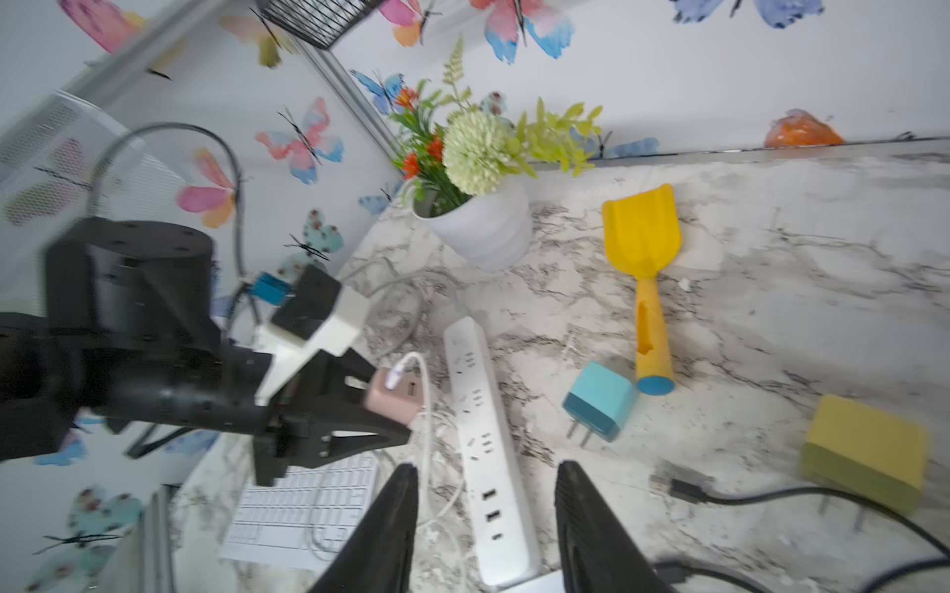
To extend this photo's scene beyond the gripper, continuing away from the yellow-green block near (868, 452), should I add canvas on the left or right edge?
Answer:
Left
If a reach ended at the yellow-green block near (868, 452) instead of the teal charger block near (598, 400), which way must the arm go to fix it, left or right?
Answer:
Left
